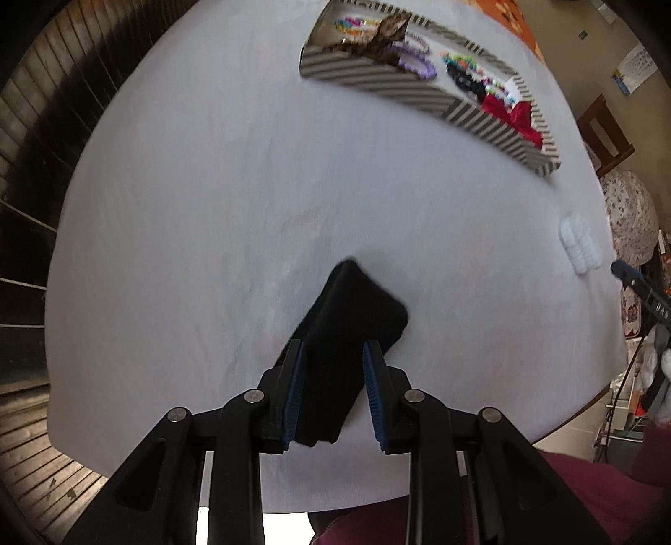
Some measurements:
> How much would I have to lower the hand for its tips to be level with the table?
2.8 cm
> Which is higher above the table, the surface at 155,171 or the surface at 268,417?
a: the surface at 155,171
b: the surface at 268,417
b
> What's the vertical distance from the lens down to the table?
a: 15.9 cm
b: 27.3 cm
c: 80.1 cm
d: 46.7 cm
a
